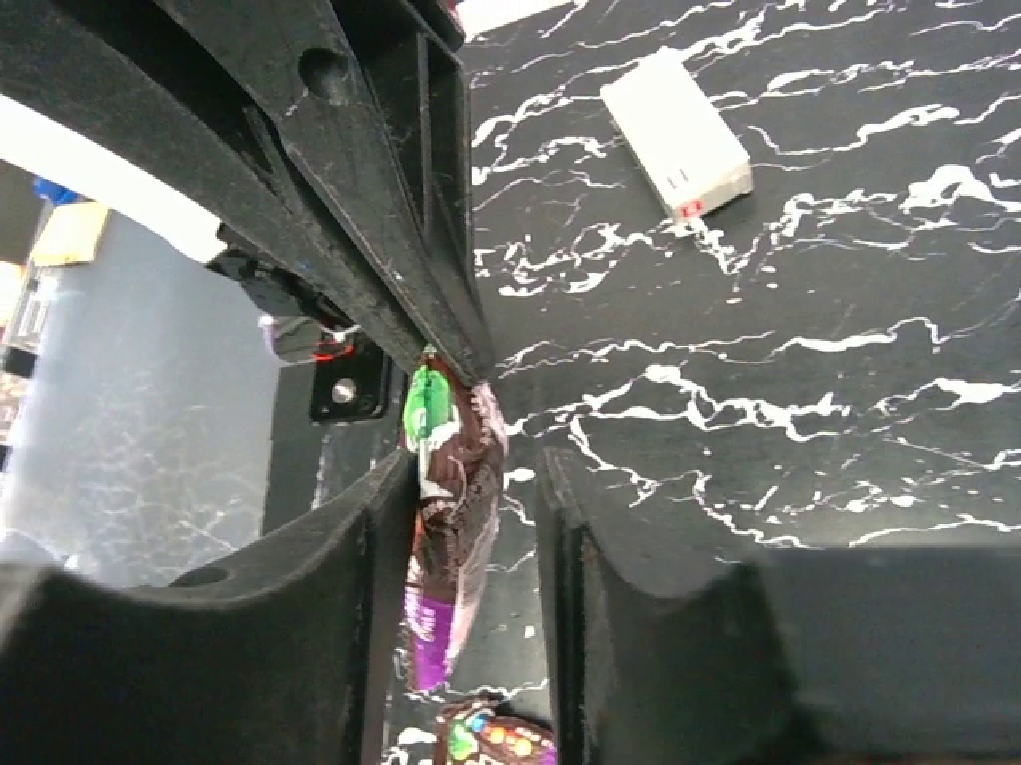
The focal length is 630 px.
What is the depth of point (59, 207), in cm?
77.7
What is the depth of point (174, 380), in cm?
59.0
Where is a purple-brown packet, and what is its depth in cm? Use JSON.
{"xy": [455, 431], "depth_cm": 13.3}
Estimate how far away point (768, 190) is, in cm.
40.6
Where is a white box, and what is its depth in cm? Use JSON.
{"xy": [693, 158], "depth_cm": 39.6}
